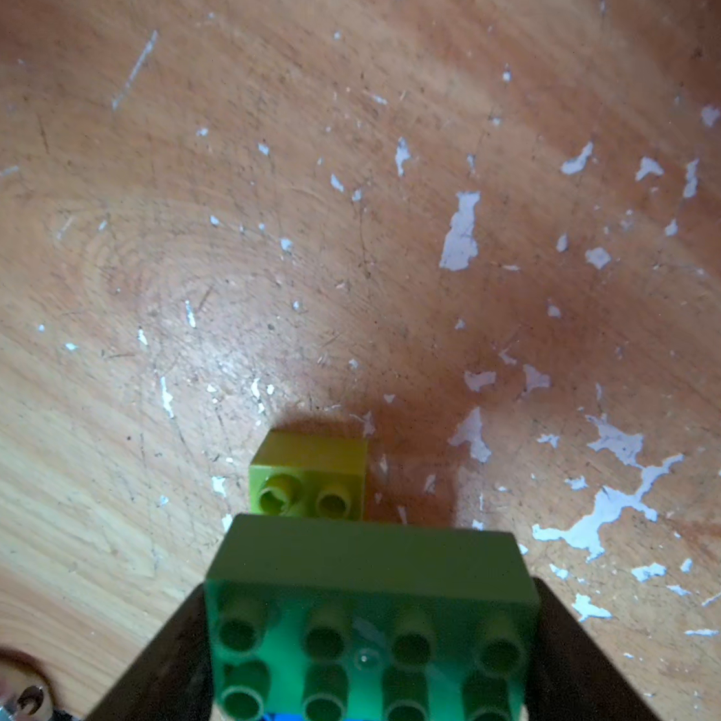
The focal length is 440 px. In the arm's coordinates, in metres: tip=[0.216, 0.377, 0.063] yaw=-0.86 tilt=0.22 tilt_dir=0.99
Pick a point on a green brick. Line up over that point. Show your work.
Green brick: pixel (368, 575)
Spot straight below the gripper: (375, 605)
Error right in the picture: about -0.001 m
Error up in the picture: about 0.016 m
Picture right, in the arm's axes = (cos(yaw), sin(yaw)) = (cos(-0.86), sin(-0.86)) = (0.652, -0.758)
Picture up, in the arm's axes = (-sin(yaw), cos(yaw)) = (0.758, 0.652)
Move = error right * picture right + error up * picture up = -0.001 * (0.652, -0.758) + 0.016 * (0.758, 0.652) = (0.011, 0.011) m
Target = tip + move = (0.216, 0.377) + (0.011, 0.011) = (0.227, 0.388) m
Length of the move = sqrt(0.011^2 + 0.011^2) = 0.016 m
Lined up before the move (within 0.02 m)? 0.016 < 0.02, so yes
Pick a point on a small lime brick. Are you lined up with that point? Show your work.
Small lime brick: pixel (308, 474)
Spot straight below the gripper: (375, 605)
Error right in the picture: about -0.020 m
Error up in the picture: about 0.013 m
Picture right, in the arm's axes = (cos(yaw), sin(yaw)) = (cos(-0.86), sin(-0.86)) = (0.652, -0.758)
Picture up, in the arm's axes = (-sin(yaw), cos(yaw)) = (0.758, 0.652)
Move = error right * picture right + error up * picture up = -0.020 * (0.652, -0.758) + 0.013 * (0.758, 0.652) = (-0.003, 0.024) m
Target = tip + move = (0.216, 0.377) + (-0.003, 0.024) = (0.213, 0.401) m
Length of the move = sqrt((-0.003)^2 + 0.024^2) = 0.024 m
Lined up (within 0.02 m)? 0.024 >= 0.02, so no
